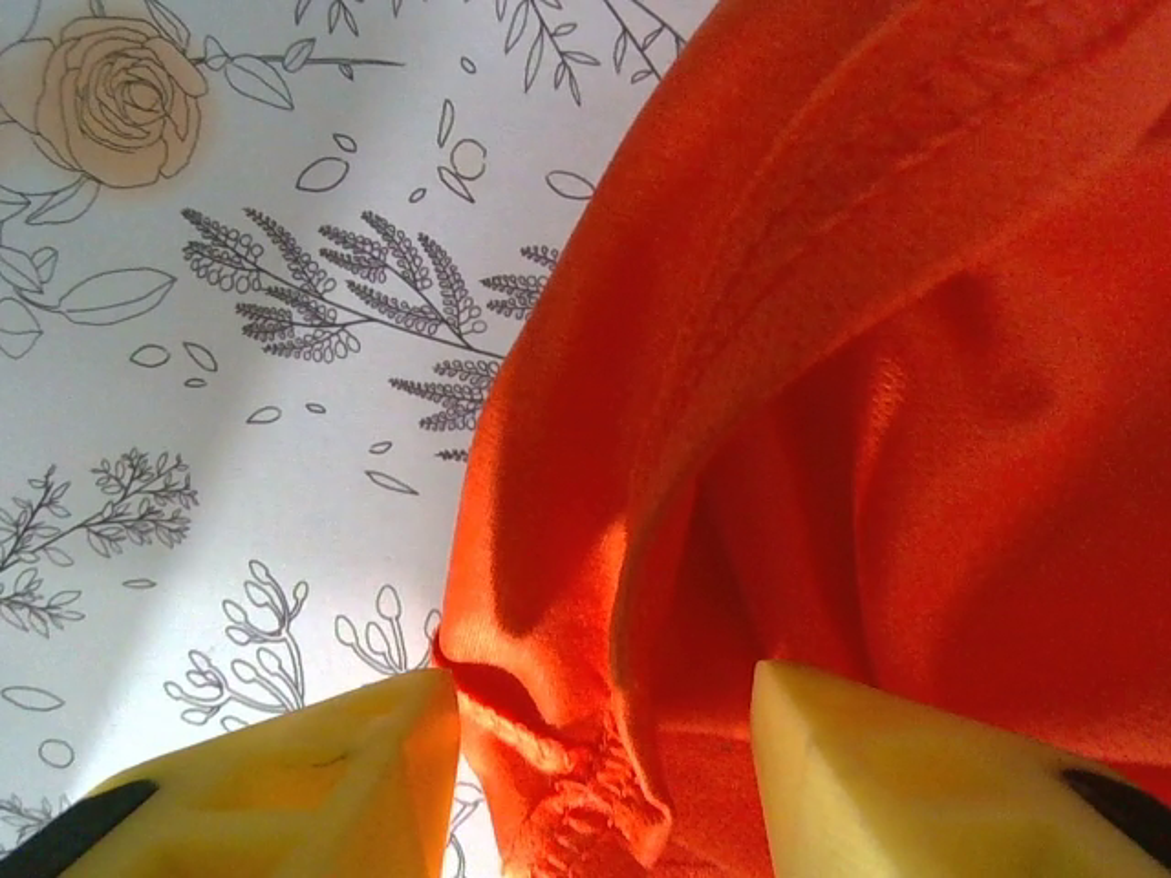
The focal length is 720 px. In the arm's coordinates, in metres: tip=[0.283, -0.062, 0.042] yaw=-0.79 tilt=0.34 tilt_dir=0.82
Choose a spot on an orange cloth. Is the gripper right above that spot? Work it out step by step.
Orange cloth: at (831, 401)
Spot straight below the gripper: (605, 661)
Error right in the image: about 0.035 m
Error up in the image: about 0.038 m
Image right, in the arm's axes = (cos(yaw), sin(yaw)) = (cos(-0.79), sin(-0.79)) = (0.704, -0.710)
Image up, in the arm's axes = (-sin(yaw), cos(yaw)) = (0.710, 0.704)
Move = error right * image right + error up * image up = 0.035 * (0.704, -0.710) + 0.038 * (0.710, 0.704) = (0.052, 0.002) m
Target = tip + move = (0.283, -0.062) + (0.052, 0.002) = (0.335, -0.060) m
Length of the move = sqrt(0.052^2 + 0.002^2) = 0.052 m
Lined up (within 0.02 m)? 0.052 >= 0.02, so no
